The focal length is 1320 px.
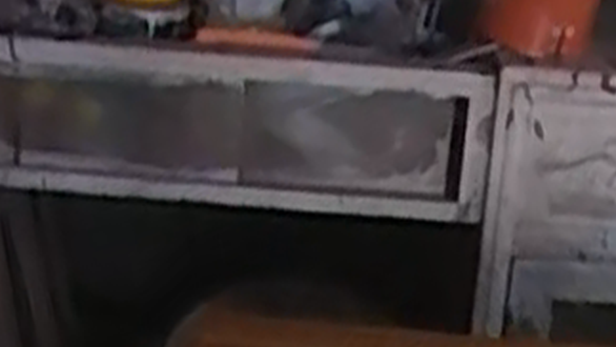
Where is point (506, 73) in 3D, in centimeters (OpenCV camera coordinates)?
(17.4, -8.8, 116.7)

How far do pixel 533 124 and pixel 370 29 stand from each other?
22.9cm

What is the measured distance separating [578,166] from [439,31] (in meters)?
0.225

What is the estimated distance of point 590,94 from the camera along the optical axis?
3.879 feet

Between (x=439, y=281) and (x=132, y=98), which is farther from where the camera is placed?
(x=439, y=281)

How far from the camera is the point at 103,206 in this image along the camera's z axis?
4.103 feet

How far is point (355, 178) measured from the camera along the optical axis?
1.251 m

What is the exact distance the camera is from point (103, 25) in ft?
4.065

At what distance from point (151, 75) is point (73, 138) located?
93mm

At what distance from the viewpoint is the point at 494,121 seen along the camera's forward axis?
1.195 metres

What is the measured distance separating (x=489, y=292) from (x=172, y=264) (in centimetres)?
31.8

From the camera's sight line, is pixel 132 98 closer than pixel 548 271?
Yes

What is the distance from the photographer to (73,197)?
1237 mm

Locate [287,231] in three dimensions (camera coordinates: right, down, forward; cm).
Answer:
(-2.1, 5.6, 128.4)

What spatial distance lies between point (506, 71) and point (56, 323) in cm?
58.9

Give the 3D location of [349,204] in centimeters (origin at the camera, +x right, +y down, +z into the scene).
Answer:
(4.0, 3.0, 125.6)

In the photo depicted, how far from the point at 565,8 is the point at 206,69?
0.324m

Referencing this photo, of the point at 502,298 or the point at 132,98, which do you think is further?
the point at 502,298

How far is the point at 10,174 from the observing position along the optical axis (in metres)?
1.225

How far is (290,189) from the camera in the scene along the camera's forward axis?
1.246 metres

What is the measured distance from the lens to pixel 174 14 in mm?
1311
